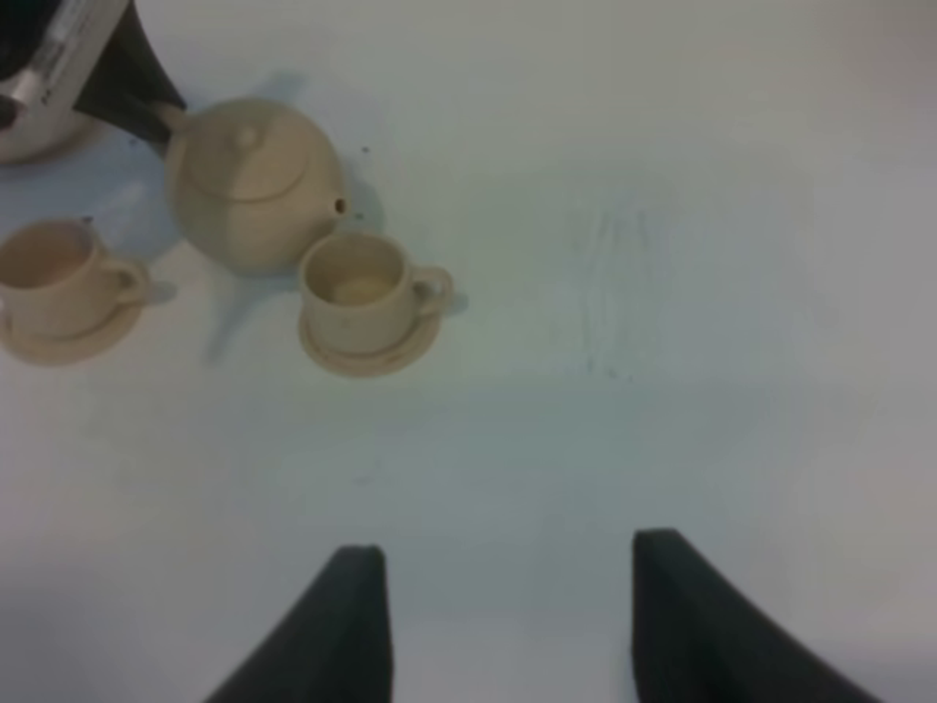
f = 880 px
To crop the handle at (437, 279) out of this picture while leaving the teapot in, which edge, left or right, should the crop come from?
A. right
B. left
A
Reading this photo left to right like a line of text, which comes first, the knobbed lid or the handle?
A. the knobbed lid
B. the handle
A
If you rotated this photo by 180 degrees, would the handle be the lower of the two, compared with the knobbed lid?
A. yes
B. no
B
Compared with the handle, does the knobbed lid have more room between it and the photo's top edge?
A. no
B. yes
A
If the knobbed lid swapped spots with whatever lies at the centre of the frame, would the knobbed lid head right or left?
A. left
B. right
B
